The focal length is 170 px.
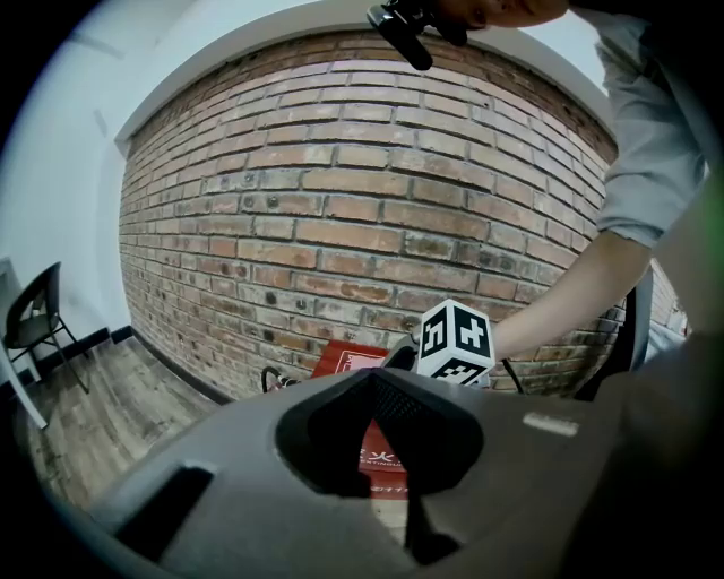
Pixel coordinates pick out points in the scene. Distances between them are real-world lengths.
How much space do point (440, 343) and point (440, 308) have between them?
46 millimetres

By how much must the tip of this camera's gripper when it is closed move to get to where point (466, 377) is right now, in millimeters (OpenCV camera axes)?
(105, 47, 50)

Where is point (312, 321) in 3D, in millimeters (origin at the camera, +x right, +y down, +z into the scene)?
(-131, 87, 415)

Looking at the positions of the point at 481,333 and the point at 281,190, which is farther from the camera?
the point at 281,190

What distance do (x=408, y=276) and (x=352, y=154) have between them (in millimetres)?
296

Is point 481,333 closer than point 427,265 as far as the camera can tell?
Yes

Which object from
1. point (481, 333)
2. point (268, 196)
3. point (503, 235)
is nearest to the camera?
point (481, 333)

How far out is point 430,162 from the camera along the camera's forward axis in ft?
0.989

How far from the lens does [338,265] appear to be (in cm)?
37.4

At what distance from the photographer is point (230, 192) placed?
1.173ft

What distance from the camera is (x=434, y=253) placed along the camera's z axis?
34.6 cm

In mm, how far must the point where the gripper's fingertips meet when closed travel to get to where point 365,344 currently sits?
317

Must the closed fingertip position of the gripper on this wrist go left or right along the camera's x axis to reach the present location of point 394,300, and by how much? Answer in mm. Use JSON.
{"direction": "right", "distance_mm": 58}

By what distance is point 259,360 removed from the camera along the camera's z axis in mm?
476

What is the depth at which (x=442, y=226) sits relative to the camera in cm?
33.2

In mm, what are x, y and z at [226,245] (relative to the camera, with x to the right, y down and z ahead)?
(-385, -115, 392)

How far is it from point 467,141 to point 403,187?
0.196 meters

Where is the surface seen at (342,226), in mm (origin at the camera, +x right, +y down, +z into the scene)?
(-49, -131, 353)

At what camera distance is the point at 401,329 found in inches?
15.55

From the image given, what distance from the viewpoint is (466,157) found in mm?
288

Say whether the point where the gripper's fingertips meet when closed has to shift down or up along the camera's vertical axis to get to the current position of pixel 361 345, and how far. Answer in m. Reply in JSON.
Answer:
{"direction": "down", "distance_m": 0.085}

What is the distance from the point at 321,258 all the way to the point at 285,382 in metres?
0.297

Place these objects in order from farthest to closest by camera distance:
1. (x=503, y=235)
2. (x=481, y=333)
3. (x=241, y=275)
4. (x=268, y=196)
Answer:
(x=241, y=275), (x=268, y=196), (x=503, y=235), (x=481, y=333)

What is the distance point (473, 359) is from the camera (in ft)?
0.477

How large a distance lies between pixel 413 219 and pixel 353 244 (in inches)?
5.40

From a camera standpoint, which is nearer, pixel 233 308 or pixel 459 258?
pixel 459 258

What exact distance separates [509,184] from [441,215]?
0.197m
